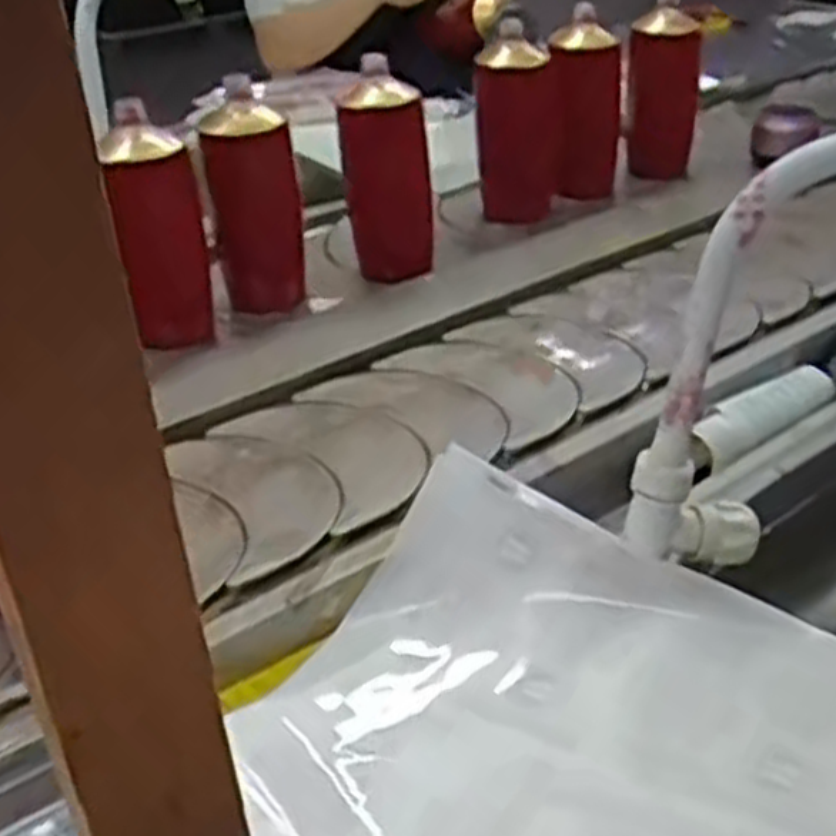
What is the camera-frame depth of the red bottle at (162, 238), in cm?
92.0
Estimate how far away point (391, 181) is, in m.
1.01
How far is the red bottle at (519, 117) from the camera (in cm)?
119.6
